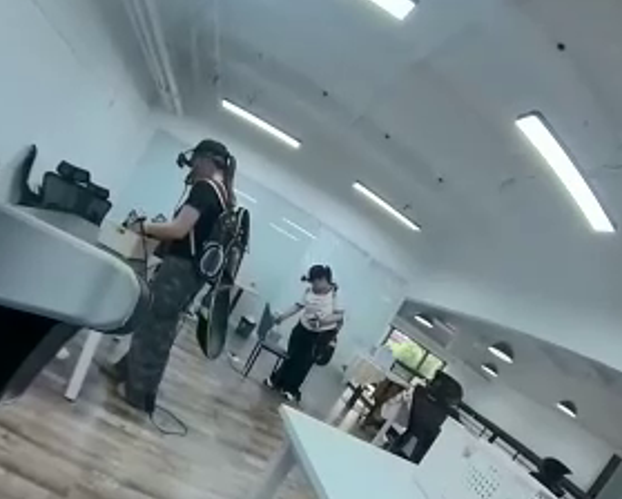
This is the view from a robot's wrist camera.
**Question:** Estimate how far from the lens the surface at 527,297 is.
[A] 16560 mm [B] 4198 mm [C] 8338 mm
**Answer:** B

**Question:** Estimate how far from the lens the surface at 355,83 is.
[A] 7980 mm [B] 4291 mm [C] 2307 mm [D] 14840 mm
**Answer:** B

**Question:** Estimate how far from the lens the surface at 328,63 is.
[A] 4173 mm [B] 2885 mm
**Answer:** A

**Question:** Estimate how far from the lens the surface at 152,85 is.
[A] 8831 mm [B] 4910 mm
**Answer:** B

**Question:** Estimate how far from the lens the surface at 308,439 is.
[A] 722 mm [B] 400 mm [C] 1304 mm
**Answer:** A

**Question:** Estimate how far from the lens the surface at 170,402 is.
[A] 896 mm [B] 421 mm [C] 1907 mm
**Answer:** C

